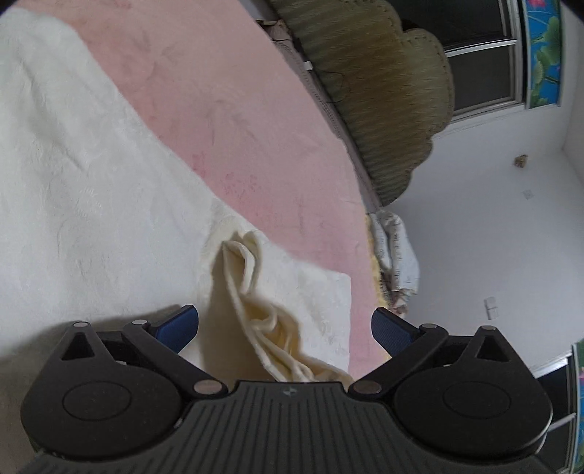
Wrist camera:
(1) How much farther away does the point at (356,128) sit than the point at (451,392) in feet? Number only.
Solution: 4.5
(2) How much farther away does the point at (401,122) sit than the point at (377,239) in feet? Number only.
Solution: 1.6
(3) How much farther away does the point at (404,121) sit than the point at (325,38) in feet? Number only.
Solution: 1.2
(4) In this image, is the point at (369,135) over 10 ft away from the camera? Write 1 for yes and 0 for no.
Solution: 0
(5) Say how far the point at (356,128) is from the point at (401,122). Measure in feet. Number only.
Solution: 0.9
